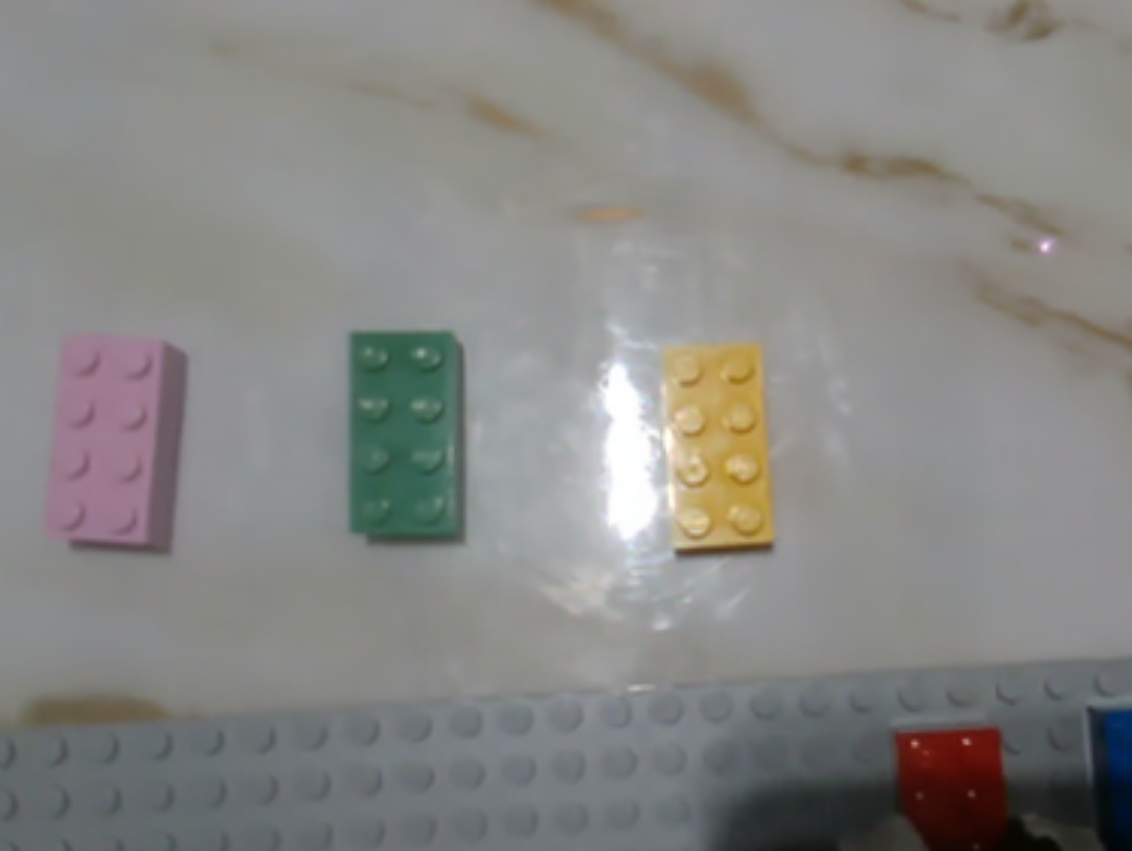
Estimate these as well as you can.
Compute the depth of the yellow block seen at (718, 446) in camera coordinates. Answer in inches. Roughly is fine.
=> 9 in
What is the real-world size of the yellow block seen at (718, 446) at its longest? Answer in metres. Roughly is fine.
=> 0.03 m
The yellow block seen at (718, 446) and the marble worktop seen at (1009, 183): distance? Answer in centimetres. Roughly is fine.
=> 7 cm
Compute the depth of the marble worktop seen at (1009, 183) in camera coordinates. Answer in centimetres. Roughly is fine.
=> 23 cm
